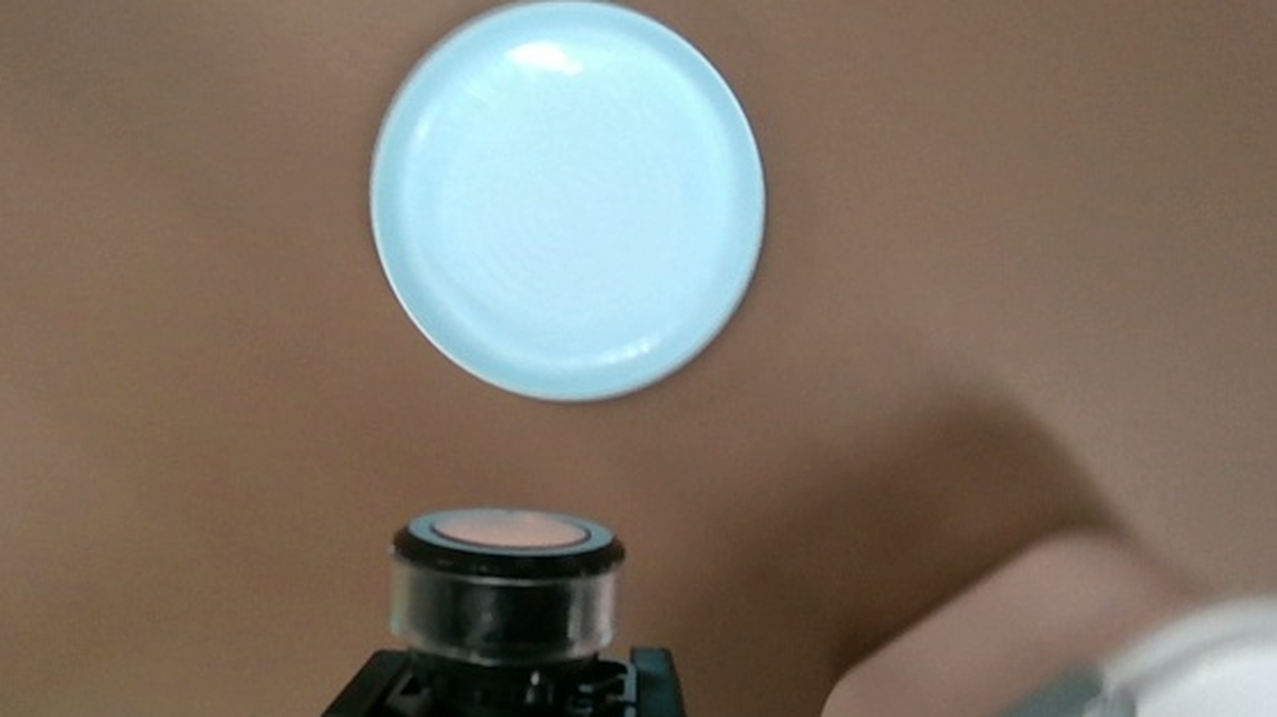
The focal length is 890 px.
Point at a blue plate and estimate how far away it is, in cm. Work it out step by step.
Location: (567, 177)
Opposite edges: (426, 57), (710, 340)
Size in pixels = √((710 - 426)² + (340 - 57)²) = 401 px
Actual size ≈ 19.0 cm
Depth = focal length · actual size / size in pixels = 890 · 19.0 / 401 = 42.2 cm
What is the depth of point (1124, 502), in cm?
45.6
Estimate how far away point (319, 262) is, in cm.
45.5
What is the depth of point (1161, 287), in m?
0.431
